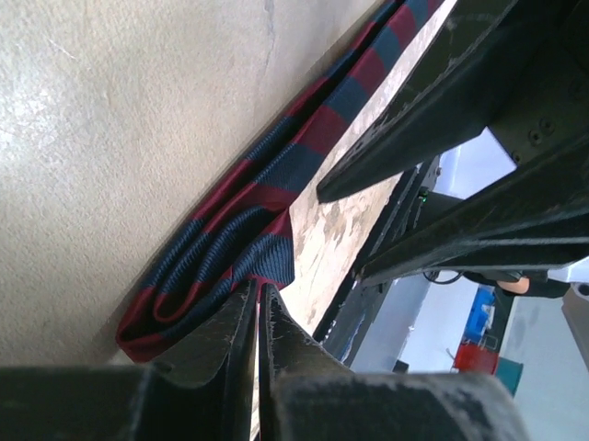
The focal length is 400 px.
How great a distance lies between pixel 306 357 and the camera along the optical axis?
0.257 feet

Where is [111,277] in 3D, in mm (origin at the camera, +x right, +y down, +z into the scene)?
(-55, 17, 116)

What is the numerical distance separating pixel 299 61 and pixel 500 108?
0.084 meters

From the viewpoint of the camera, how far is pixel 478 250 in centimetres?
14.0

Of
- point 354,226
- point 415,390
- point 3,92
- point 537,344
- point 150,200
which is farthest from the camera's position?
point 537,344

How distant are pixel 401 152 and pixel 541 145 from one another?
0.051 m

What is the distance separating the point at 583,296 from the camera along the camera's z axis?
878 mm

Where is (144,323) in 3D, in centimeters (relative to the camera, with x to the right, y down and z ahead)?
(-4.9, 3.4, 12.7)

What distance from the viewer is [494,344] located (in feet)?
8.867

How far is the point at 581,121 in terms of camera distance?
0.132m

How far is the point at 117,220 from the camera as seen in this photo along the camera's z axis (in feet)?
0.367

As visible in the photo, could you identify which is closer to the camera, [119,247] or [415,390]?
[415,390]

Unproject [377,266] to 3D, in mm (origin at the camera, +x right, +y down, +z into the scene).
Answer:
(28, 16, 137)

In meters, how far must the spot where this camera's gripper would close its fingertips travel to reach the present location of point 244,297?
0.027

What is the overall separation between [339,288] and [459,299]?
8.364 ft

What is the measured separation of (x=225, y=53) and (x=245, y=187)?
0.048 metres

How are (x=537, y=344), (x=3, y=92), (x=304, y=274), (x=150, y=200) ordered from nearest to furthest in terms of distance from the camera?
(x=3, y=92) < (x=150, y=200) < (x=304, y=274) < (x=537, y=344)

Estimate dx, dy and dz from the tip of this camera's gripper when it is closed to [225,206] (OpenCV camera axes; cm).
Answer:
(-1.3, -3.0, 0.0)

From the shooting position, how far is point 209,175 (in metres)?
0.143

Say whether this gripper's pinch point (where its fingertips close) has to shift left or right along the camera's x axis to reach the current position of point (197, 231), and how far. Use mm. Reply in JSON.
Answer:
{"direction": "left", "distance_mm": 21}

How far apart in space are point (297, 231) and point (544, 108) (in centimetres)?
12.9

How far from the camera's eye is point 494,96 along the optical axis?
14.5 centimetres

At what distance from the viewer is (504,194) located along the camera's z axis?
0.367 ft

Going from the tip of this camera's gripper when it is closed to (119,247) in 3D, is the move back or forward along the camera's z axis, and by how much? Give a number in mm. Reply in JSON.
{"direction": "back", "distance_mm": 32}

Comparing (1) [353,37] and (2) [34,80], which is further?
(1) [353,37]

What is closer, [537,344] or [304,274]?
[304,274]

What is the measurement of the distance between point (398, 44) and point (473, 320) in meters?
2.866
